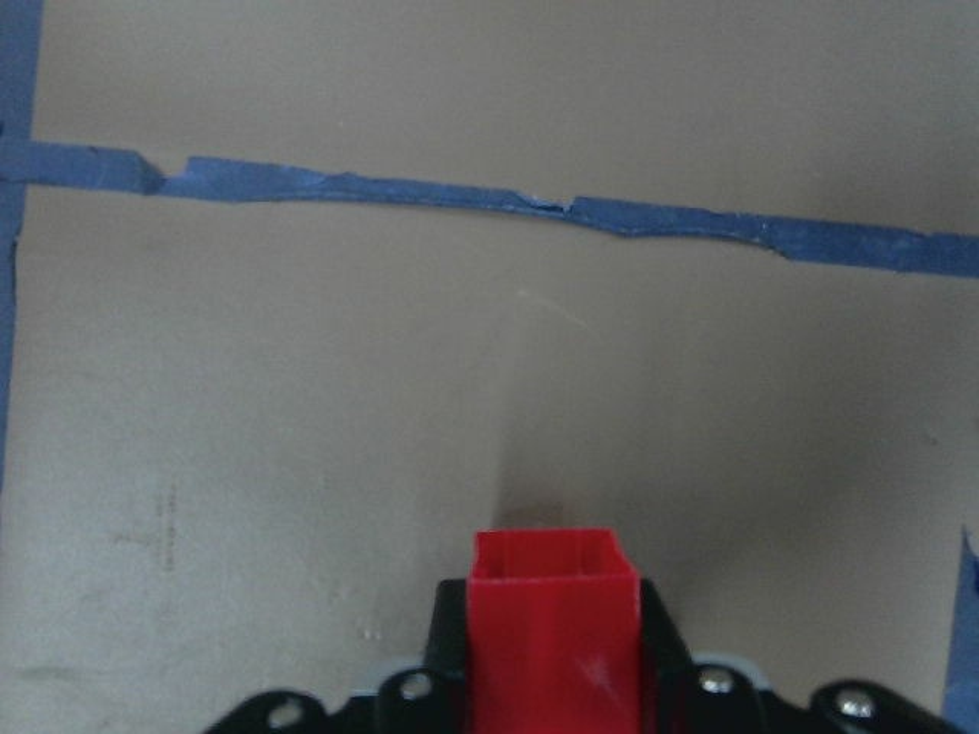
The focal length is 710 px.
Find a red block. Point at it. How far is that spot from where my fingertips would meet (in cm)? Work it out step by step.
Where the fingertips would meet: at (544, 623), depth ≈ 16.0 cm
Red block: at (552, 595), depth ≈ 12.7 cm
Ahead = object depth − fingertip depth = 12.7 − 16.0 = -3.3 cm
Right of the fingertips ≈ -0.1 cm
Down from the fingertips ≈ -1.7 cm
Distance = √(ahead² + right² + down²) = √((-3.3)² + (-0.1)² + (-1.7)²) = 3.7 cm
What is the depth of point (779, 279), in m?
0.17
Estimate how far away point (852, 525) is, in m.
0.17
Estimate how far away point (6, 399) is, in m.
0.17
